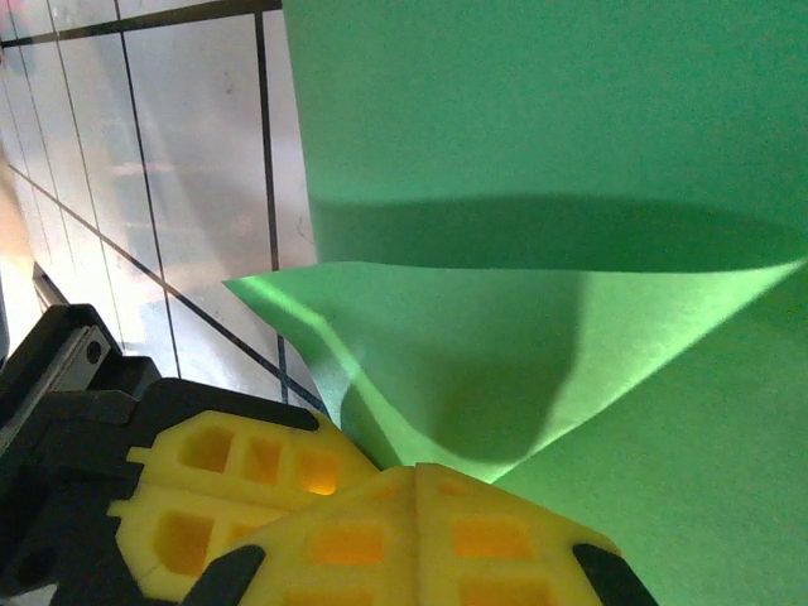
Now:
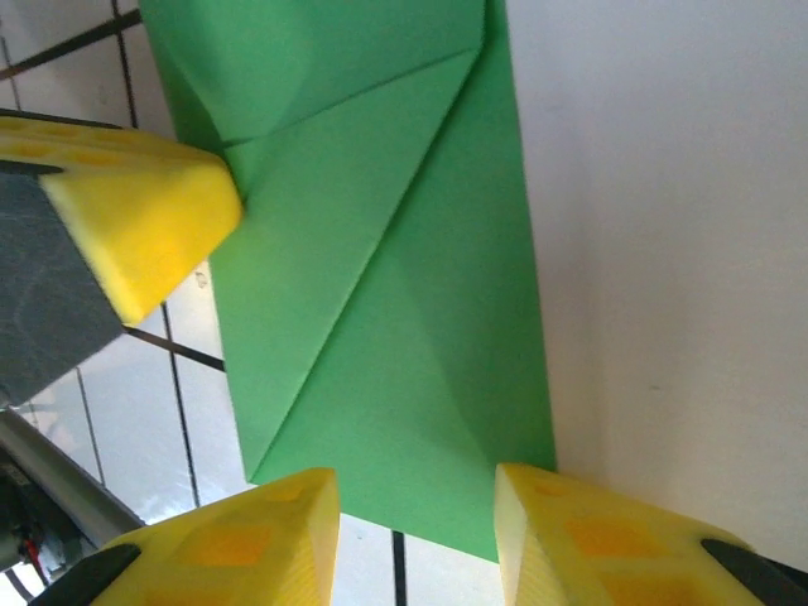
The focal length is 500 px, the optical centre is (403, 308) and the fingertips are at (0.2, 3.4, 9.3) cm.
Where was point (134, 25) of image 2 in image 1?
[275, 11]
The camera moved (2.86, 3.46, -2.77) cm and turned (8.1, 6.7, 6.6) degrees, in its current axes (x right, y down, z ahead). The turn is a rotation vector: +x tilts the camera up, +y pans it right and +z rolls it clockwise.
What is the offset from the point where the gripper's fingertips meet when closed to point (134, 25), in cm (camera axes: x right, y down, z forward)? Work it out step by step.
In image 1: (275, 11)
Lens distortion: small
Corrected for the turn = (275, 11) rotated by (-8.1, -6.7, -6.6) degrees = (193, 109)
Shift in y = 109 - 25 = 84 px
Pixels from centre = 109 - 308 = -199 px
Depth = (focal length * move down - pixels from centre * move ahead) / shift = (500 * 3.46 - (-199) * (-2.77)) / 84 = (1730 - 551.23) / 84 = 1178.77 / 84 = 14.0 cm
Right of the camera = (x - centre x) * depth / focal length = (134 - 403) * 14.0 / 500 = -7.5 cm
Down from the camera = (y - centre y) * depth / focal length = (25 - 308) * 14.0 / 500 = -7.9 cm
Offset = (right, down, depth) - fingertips = (-7.5, -7.9, 14.0) - (0.2, 3.4, 9.3) = (-7.7, -11.3, 4.7) cm
Between the fingers? no
